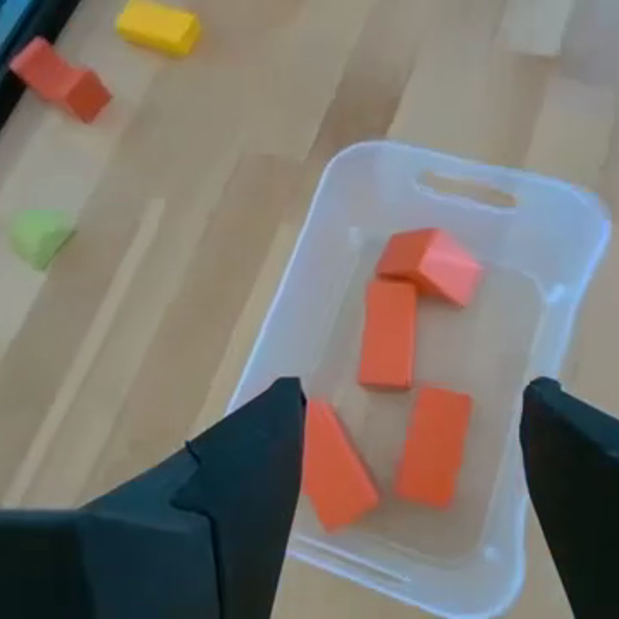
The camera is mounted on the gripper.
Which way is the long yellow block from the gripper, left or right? Left
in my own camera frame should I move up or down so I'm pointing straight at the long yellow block Up
